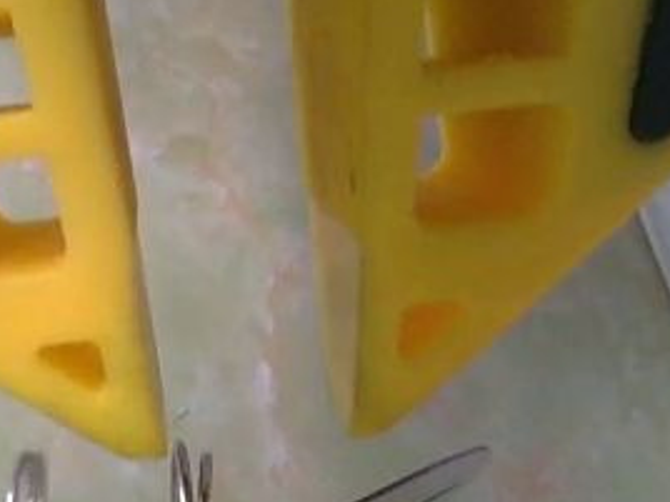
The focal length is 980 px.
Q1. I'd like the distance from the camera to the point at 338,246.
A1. 8.4 cm.

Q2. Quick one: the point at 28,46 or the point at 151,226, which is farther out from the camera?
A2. The point at 151,226 is more distant.

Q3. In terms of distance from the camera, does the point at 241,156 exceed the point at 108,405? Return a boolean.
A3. True

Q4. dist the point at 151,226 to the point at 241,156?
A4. ~4.3 cm

